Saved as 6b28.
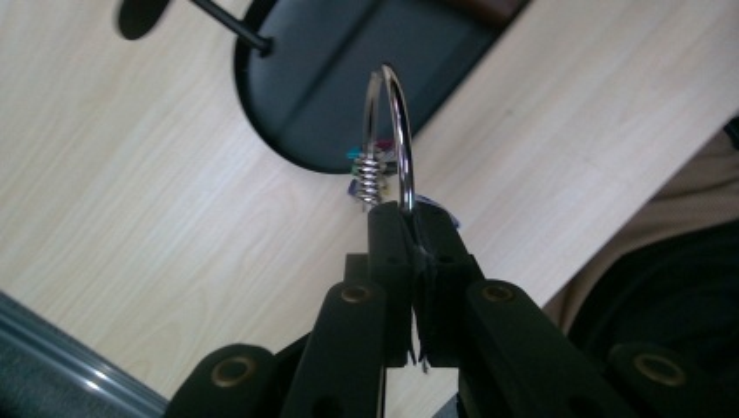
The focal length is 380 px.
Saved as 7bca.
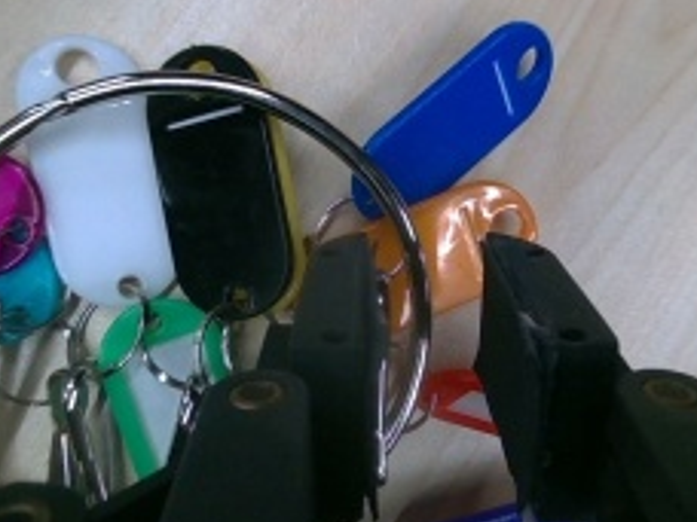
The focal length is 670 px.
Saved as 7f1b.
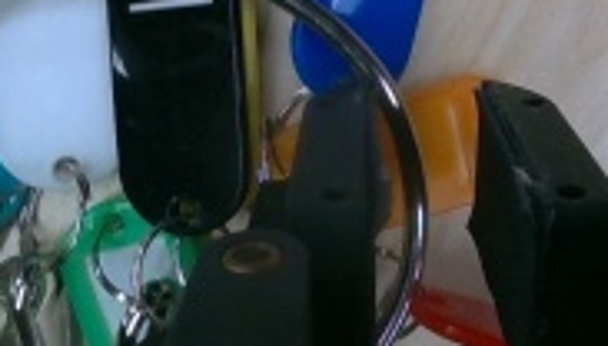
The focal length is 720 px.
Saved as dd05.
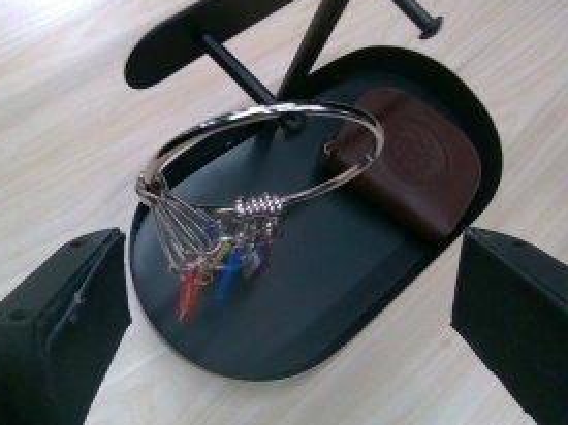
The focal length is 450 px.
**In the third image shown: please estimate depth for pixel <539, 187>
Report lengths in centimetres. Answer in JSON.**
{"answer_cm": 7.4}

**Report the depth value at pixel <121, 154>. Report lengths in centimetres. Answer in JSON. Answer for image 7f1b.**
{"answer_cm": 11.4}

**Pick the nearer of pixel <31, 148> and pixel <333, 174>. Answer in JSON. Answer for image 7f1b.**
{"answer": "pixel <333, 174>"}

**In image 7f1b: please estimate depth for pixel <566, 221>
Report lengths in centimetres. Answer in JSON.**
{"answer_cm": 7.1}

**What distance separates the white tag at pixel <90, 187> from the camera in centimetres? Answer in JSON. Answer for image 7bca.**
{"answer_cm": 11.3}

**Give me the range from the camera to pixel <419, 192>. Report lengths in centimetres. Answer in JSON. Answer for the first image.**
{"answer_cm": 32.8}

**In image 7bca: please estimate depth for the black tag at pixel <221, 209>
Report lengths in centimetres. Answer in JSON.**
{"answer_cm": 11.4}

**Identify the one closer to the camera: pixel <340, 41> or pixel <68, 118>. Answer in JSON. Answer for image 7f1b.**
{"answer": "pixel <340, 41>"}

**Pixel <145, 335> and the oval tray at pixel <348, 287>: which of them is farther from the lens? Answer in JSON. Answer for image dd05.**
{"answer": "oval tray at pixel <348, 287>"}

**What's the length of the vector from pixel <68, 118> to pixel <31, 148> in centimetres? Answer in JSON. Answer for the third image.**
{"answer_cm": 0.7}

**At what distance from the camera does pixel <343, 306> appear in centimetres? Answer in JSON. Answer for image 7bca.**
{"answer_cm": 8.0}

